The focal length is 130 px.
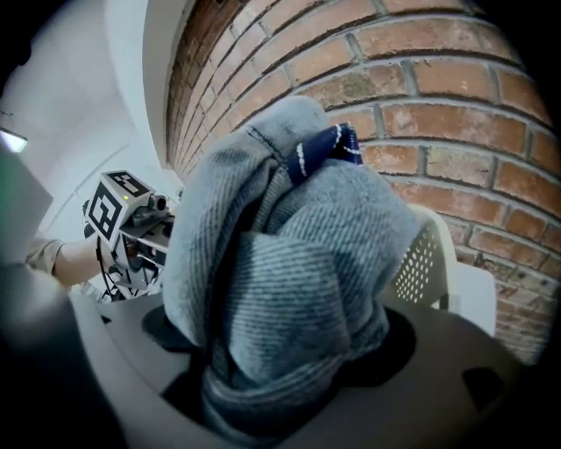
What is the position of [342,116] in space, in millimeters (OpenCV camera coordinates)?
(104, -169, 161)

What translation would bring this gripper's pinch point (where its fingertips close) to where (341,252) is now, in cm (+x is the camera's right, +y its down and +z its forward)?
(3.5, -4.1, -5.4)

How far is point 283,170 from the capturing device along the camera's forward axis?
7.0cm

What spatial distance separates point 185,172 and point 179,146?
1.521 feet

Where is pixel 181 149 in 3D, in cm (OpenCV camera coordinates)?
(-69.5, -54.9, 78.0)

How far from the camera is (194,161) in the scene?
768 mm

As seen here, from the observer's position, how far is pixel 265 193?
70 mm

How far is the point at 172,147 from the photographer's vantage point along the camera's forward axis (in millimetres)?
933

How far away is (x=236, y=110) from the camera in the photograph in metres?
0.28

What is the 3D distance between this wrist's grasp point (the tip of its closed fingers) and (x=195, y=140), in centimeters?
75.6

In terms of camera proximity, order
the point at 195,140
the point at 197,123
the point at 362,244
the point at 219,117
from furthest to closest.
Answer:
the point at 195,140 > the point at 197,123 > the point at 219,117 > the point at 362,244

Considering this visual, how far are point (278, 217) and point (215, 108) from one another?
18.63 inches

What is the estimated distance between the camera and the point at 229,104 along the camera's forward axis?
0.28 meters

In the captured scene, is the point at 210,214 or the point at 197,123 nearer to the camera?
the point at 210,214

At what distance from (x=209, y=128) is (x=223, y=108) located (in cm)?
15.4

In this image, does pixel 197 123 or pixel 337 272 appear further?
pixel 197 123

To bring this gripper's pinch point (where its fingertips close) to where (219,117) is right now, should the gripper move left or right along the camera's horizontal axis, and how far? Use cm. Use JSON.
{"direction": "left", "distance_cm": 17.2}

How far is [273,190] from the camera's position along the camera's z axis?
70 mm

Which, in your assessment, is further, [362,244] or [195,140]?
[195,140]

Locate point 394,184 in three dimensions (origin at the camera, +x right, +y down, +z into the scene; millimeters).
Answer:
(197, -66, 173)

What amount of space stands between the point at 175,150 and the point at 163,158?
606 mm

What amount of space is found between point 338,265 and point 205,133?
2.106 ft

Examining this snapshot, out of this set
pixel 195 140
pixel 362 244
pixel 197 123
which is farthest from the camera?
pixel 195 140

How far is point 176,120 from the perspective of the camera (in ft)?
1.72

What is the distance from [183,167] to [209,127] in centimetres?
95.3

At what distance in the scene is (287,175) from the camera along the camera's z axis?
0.07m

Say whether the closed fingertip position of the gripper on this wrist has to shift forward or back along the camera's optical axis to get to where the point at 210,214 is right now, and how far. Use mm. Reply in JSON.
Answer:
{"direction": "back", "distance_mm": 52}
